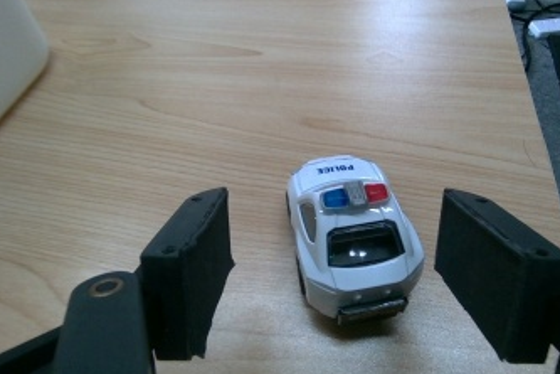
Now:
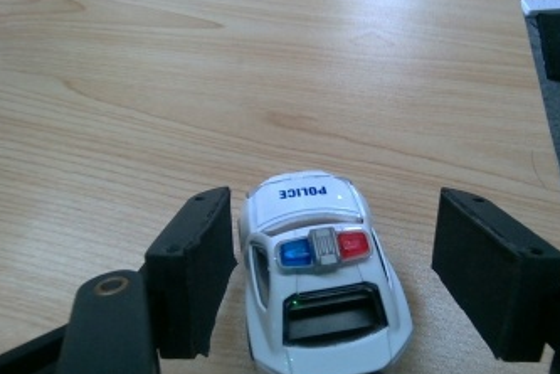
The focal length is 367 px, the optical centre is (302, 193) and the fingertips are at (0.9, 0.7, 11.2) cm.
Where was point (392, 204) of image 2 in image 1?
[405, 183]
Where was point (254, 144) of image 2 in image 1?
[293, 141]
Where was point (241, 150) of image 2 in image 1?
[282, 147]
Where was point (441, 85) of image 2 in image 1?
[444, 90]
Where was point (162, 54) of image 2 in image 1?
[214, 77]
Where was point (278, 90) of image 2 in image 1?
[309, 100]
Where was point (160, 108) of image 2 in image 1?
[216, 117]
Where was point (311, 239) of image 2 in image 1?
[345, 189]
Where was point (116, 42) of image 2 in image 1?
[178, 70]
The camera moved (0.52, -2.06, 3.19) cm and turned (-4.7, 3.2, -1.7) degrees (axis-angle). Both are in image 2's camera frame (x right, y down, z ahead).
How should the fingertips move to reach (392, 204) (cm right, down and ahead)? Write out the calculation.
Match in image 1: (405, 183)
Lens distortion: small
With the camera's turn undone = (405, 183) rotated by (4.7, -3.2, 1.7) degrees = (384, 156)
Disparity in y = 156 − 204 = -48 px
Pixels from centre = 156 − 193 = -37 px
Depth = (focal length × move down − pixels from centre × move ahead) / disparity = (367 × (-2.06) − (-37) × 3.19) / (-48) = (-756.02 − (-118.03)) / (-48) = -637.99 / (-48) = 13.3 cm
Right of the camera = (x − centre x) × depth / focal length = (392 − 302) × 13.3 / 367 = 3.3 cm
Down from the camera = (y − centre y) × depth / focal length = (204 − 193) × 13.3 / 367 = 0.4 cm
Offset = (right, down, depth) − fingertips = (3.3, 0.4, 13.3) − (0.9, 0.7, 11.2) = (2.4, -0.3, 2.1) cm
Between the fingers? no
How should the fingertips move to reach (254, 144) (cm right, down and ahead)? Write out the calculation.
Match in image 1: (293, 141)
Lens distortion: small
With the camera's turn undone = (293, 141) rotated by (4.7, -3.2, 1.7) degrees = (274, 109)
Disparity in y = 109 − 144 = -35 px
Pixels from centre = 109 − 193 = -84 px
Depth = (focal length × move down − pixels from centre × move ahead) / disparity = (367 × (-2.06) − (-84) × 3.19) / (-35) = (-756.02 − (-267.96)) / (-35) = -488.06 / (-35) = 13.9 cm
Right of the camera = (x − centre x) × depth / focal length = (254 − 302) × 13.9 / 367 = -1.8 cm
Down from the camera = (y − centre y) × depth / focal length = (144 − 193) × 13.9 / 367 = -1.9 cm
Offset = (right, down, depth) − fingertips = (-1.8, -1.9, 13.9) − (0.9, 0.7, 11.2) = (-2.7, -2.6, 2.7) cm
Between the fingers? no
